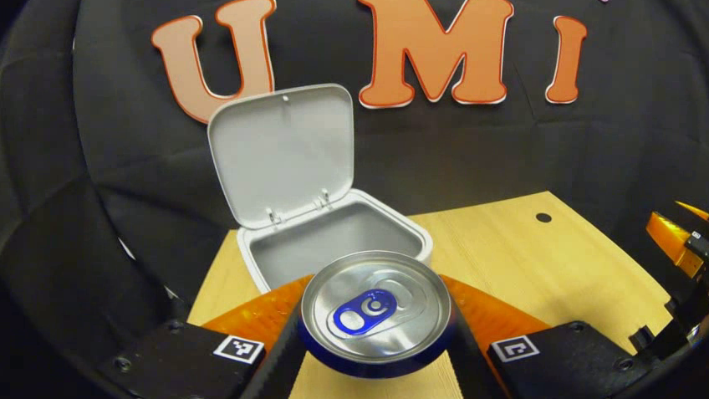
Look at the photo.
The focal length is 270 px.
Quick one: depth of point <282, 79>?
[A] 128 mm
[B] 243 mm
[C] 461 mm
[C] 461 mm
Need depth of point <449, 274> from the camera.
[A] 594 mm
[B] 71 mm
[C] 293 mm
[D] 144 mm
[A] 594 mm
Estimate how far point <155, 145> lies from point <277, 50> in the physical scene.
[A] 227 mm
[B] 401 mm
[B] 401 mm
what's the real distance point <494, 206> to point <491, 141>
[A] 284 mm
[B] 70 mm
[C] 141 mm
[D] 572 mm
[A] 284 mm
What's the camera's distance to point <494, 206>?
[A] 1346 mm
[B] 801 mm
[B] 801 mm
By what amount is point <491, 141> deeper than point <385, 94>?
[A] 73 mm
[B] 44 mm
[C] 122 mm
[C] 122 mm
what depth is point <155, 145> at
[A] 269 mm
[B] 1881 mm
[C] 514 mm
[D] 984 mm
[C] 514 mm
